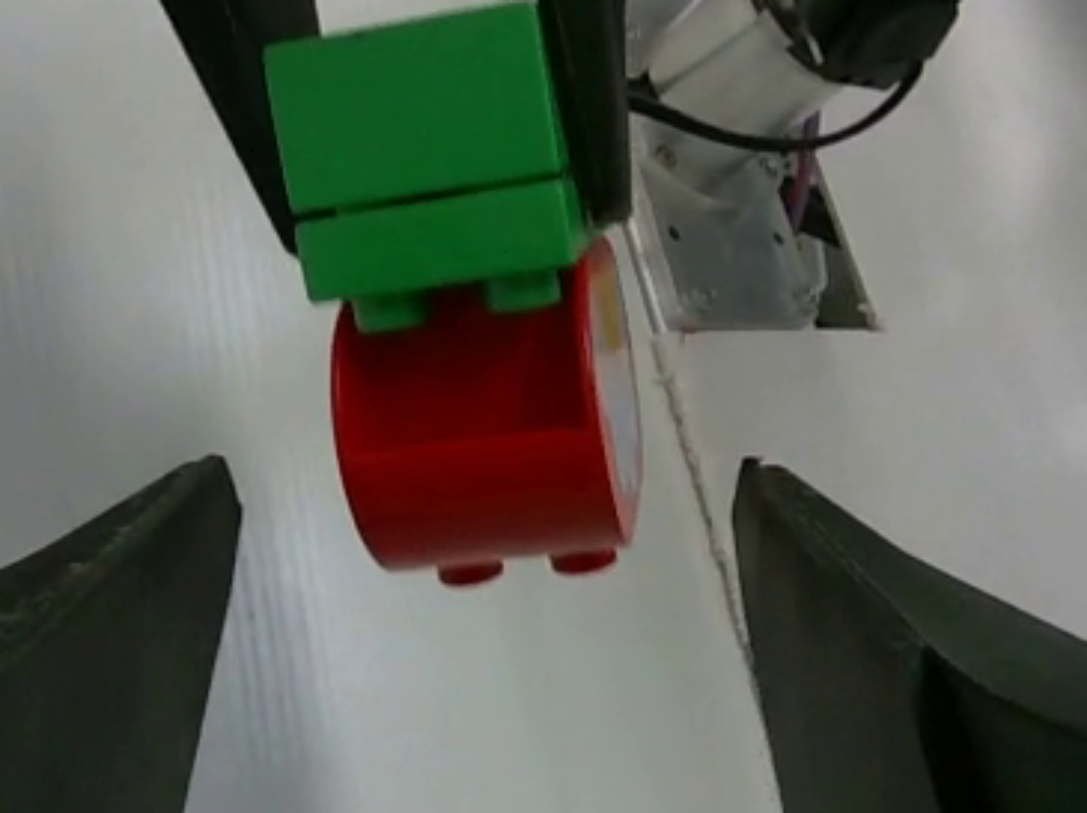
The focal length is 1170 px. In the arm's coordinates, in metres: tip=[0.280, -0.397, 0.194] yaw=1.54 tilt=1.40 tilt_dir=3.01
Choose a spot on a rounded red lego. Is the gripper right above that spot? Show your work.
Rounded red lego: at (477, 445)
Where the gripper would land: (479, 494)
Error right in the picture ~ -0.006 m
Error up in the picture ~ 0.002 m
Picture right, in the arm's axes = (cos(yaw), sin(yaw)) = (cos(1.54), sin(1.54)) = (0.031, 1.000)
Picture up, in the arm's axes = (-sin(yaw), cos(yaw)) = (-1.000, 0.031)
Move = error right * picture right + error up * picture up = -0.006 * (0.031, 1.000) + 0.002 * (-1.000, 0.031) = (-0.002, -0.006) m
Goal = tip + move = (0.280, -0.397) + (-0.002, -0.006) = (0.278, -0.403) m
Length of the move = sqrt((-0.002)**2 + (-0.006)**2) = 0.006 m
Lined up (within 0.02 m)? 0.006 < 0.02, so yes
